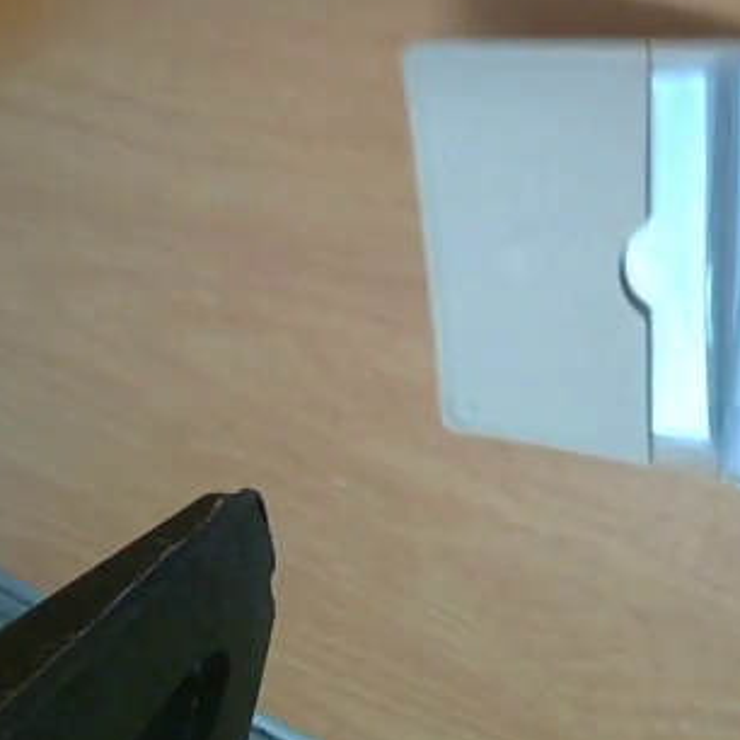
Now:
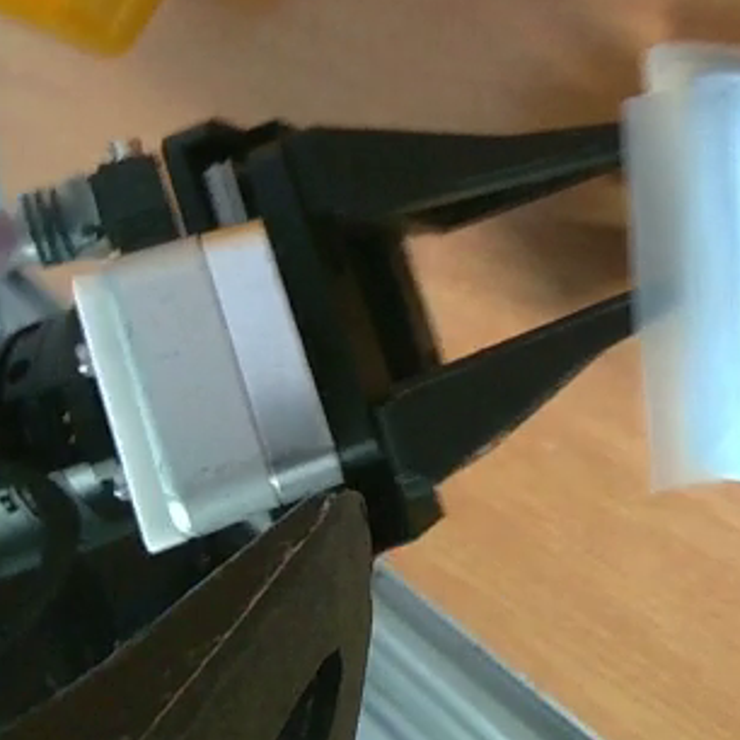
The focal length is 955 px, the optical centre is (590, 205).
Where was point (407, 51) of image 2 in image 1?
[180, 101]
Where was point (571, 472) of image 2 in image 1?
[360, 505]
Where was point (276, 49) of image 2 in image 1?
[31, 108]
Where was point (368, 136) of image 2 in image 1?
moved
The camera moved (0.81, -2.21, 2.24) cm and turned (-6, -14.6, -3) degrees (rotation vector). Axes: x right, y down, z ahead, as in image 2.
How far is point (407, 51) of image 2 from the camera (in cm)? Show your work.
In image 1: (180, 101)
Lens distortion: small
Without the rotation = (180, 101) rotated by (6, 14.6, 3) degrees = (449, -5)
Disparity in y = -5 - 51 = -56 px
Pixels from centre = -5 - 205 = -210 px
Depth = (focal length * move down - pixels from centre * move ahead) / disparity = (955 * (-2.21) - (-210) * 2.24) / (-56) = (-2110.55 - (-470.4)) / (-56) = -1640.15 / (-56) = 29.3 cm
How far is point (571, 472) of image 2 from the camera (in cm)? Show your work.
In image 1: (360, 505)
Lens distortion: small
Without the rotation = (360, 505) rotated by (6, 14.6, 3) degrees = (598, 385)
Disparity in y = 385 - 472 = -87 px
Pixels from centre = 385 - 205 = 180 px
Depth = (focal length * move down - pixels from centre * move ahead) / disparity = (955 * (-2.21) - 180 * 2.24) / (-87) = (-2110.55 - 403.2) / (-87) = -2513.75 / (-87) = 28.9 cm
